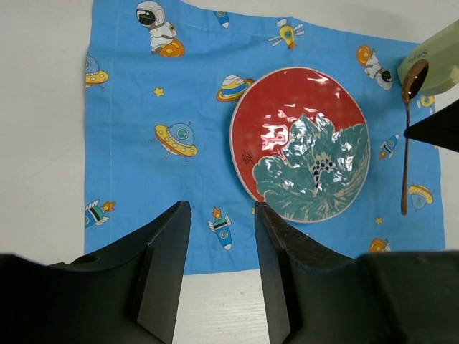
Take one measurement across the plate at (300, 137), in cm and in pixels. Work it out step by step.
Actual span ≈ 21.5 cm
Opposite edges: (238, 103), (363, 184)
Apparent span = √((363 - 238)² + (184 - 103)²) = 149 px
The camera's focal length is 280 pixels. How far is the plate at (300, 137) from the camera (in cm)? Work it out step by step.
Depth = focal length × actual span / apparent span = 280 × 21.5 / 149 = 40.4 cm
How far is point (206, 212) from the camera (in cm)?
35.4
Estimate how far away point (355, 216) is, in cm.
42.0
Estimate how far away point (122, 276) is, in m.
0.06
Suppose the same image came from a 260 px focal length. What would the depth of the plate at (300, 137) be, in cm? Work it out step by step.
Depth = focal length × actual span / apparent span = 260 × 21.5 / 149 = 37.5 cm
